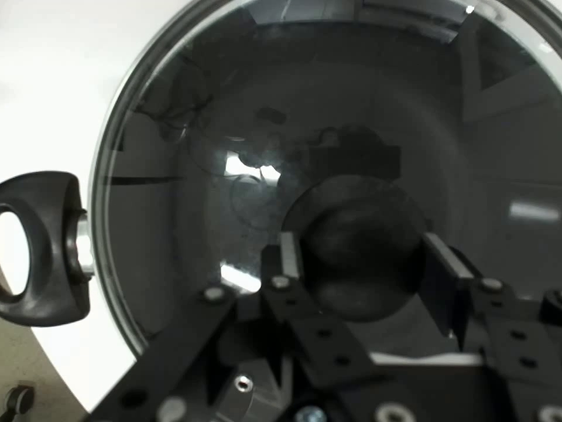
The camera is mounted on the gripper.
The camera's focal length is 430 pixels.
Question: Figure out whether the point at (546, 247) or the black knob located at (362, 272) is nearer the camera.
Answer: The black knob located at (362, 272)

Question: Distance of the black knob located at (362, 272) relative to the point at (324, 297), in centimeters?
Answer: 1.7 centimeters

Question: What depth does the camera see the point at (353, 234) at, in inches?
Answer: 6.2 inches

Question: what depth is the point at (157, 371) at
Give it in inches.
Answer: 3.6 inches

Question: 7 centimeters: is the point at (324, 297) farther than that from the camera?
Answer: Yes

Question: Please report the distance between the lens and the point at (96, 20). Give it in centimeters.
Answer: 31.4 centimeters

